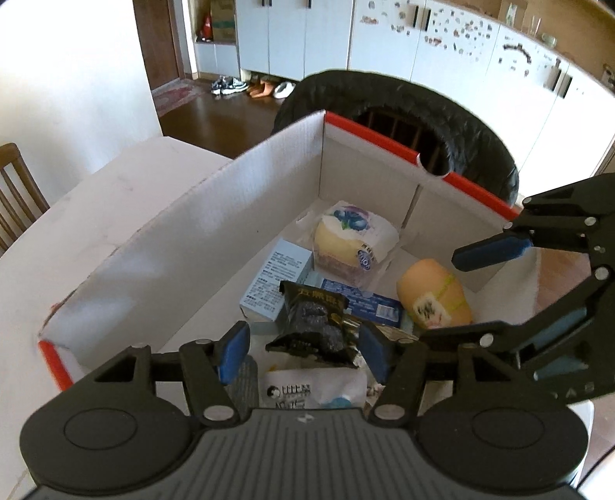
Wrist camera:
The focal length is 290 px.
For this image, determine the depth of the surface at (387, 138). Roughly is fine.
9 inches
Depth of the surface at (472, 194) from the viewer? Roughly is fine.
8 inches
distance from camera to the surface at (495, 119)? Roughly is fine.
50 inches
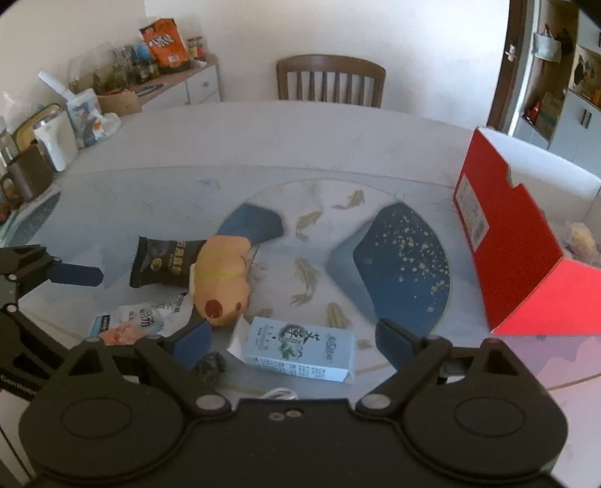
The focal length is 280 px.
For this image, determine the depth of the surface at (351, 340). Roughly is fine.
7 inches
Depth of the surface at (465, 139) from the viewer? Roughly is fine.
19 inches
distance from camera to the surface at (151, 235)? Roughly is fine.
12 inches
